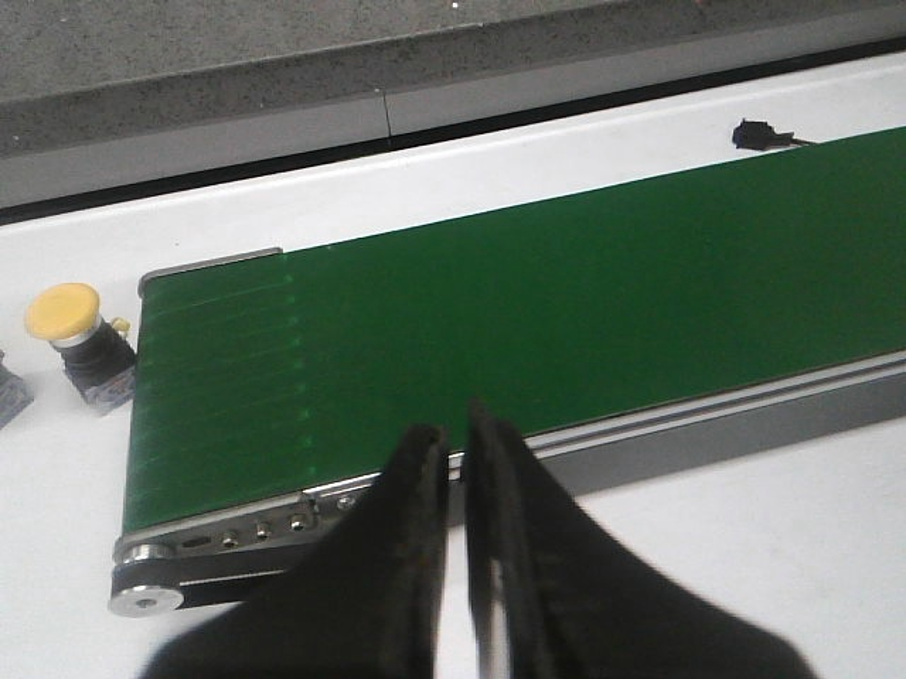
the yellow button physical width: 36 mm
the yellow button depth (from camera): 369 mm
